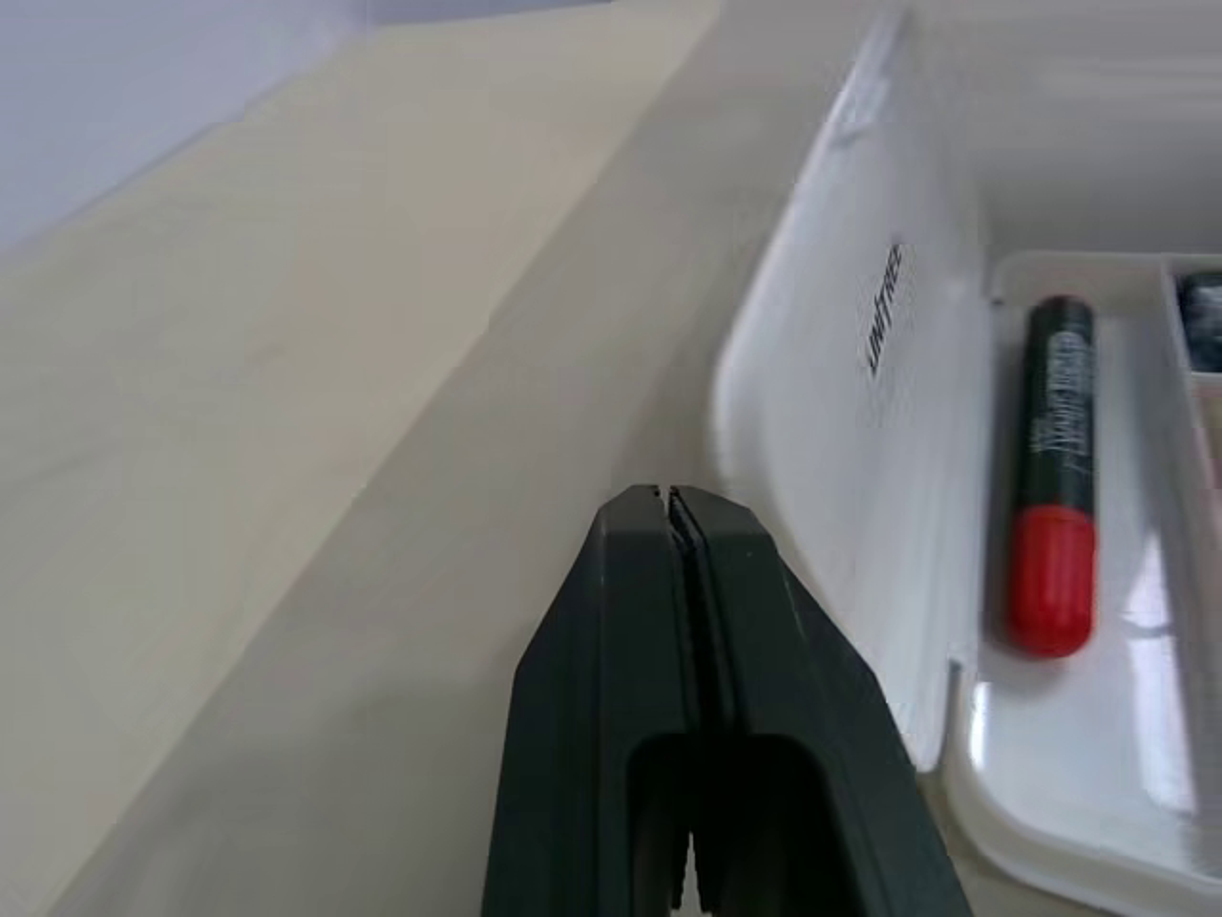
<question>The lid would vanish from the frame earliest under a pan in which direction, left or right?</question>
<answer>left</answer>
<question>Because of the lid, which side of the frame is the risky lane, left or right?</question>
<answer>right</answer>
